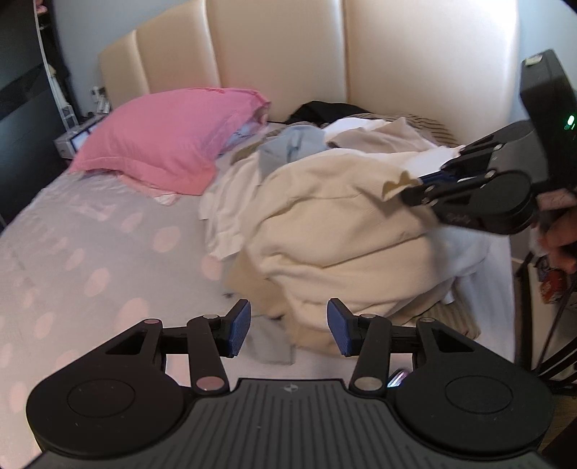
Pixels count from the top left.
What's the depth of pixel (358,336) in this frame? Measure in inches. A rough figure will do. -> 4
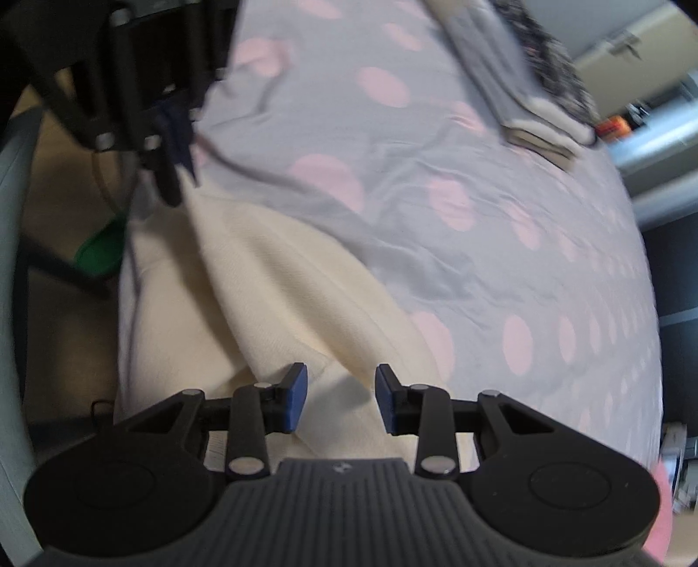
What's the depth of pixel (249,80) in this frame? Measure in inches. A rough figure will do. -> 11
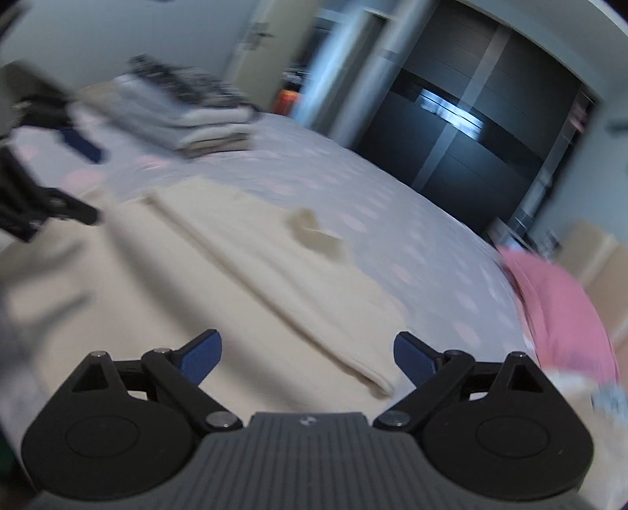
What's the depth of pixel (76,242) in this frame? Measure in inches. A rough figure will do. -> 10
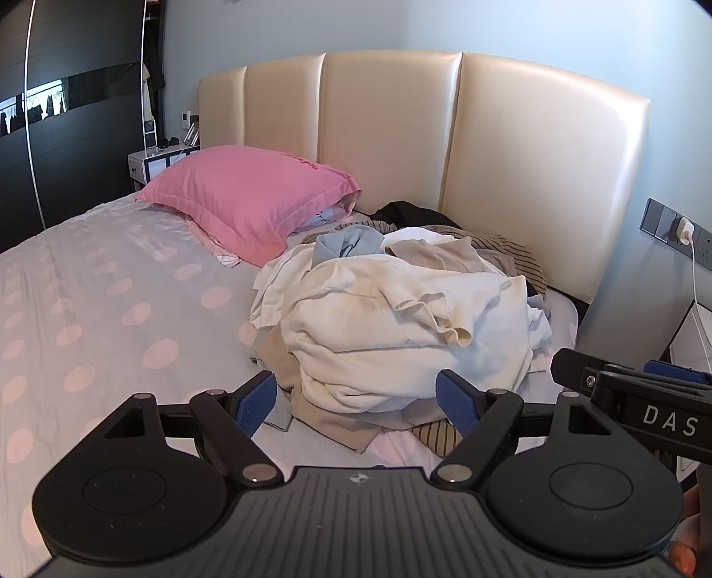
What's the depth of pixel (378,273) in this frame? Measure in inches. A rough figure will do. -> 17
